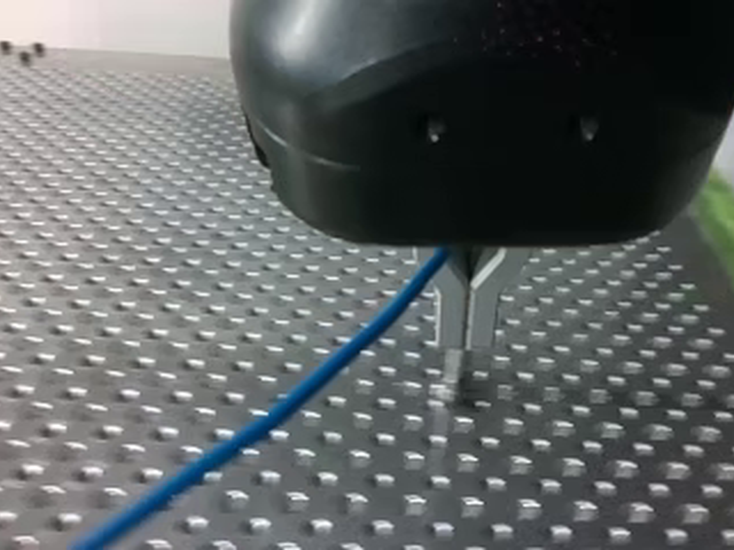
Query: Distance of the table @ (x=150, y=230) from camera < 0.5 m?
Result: yes
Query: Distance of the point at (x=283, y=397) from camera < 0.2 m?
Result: no
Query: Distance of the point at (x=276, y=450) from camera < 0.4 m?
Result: yes
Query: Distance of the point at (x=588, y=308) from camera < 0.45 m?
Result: yes
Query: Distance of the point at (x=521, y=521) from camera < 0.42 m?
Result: yes
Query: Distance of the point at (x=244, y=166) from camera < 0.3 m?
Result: no
